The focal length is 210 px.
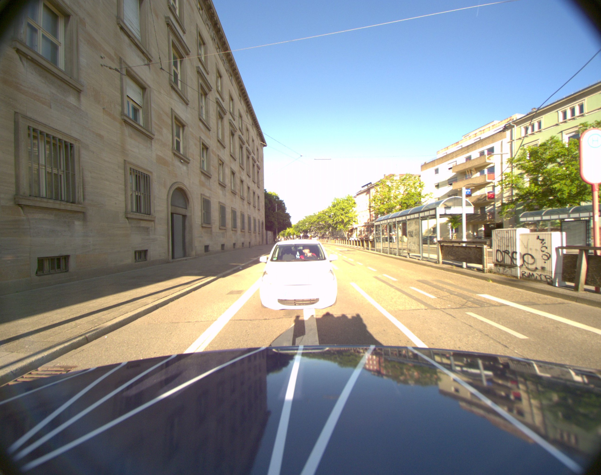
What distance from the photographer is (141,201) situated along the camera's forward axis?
10.1m

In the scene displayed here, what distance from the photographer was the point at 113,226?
8347 millimetres

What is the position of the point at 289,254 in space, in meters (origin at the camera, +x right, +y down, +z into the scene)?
(-0.35, 0.43, 6.28)

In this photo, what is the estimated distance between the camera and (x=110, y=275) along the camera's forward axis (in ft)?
26.6

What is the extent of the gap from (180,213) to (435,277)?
14.1m

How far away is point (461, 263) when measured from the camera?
26.8 feet

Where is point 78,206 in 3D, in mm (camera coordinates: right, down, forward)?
(-7385, -1105, 6985)

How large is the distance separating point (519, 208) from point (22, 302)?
42092 mm

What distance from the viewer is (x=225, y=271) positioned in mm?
10339

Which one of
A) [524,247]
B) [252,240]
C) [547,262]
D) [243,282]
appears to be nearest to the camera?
[547,262]

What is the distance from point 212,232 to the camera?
17266mm

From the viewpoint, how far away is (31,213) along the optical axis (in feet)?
19.0

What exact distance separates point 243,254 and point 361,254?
1062 centimetres

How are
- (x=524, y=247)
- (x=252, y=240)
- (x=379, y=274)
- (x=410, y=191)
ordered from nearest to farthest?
(x=524, y=247) → (x=379, y=274) → (x=252, y=240) → (x=410, y=191)

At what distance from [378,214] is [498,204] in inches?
849

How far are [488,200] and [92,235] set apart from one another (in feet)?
134

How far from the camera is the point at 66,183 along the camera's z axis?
6.81 metres

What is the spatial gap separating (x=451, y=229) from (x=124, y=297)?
44.5 metres

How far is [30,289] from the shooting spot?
574 cm

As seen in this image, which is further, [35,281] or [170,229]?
[170,229]

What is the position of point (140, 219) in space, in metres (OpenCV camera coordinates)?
(-7.32, -0.92, 9.61)

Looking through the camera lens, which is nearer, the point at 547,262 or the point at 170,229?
the point at 547,262
